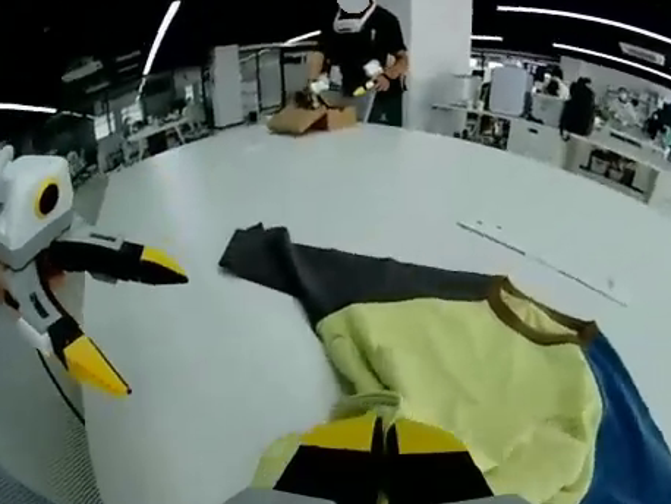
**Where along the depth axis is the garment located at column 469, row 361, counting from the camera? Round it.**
0.24 meters

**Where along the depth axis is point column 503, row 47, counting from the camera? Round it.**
4.62 meters

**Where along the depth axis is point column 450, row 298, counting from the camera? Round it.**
0.31 meters

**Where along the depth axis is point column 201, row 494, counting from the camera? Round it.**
0.16 meters

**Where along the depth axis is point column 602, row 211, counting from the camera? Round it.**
0.49 meters

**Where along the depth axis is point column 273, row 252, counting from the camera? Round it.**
0.42 meters

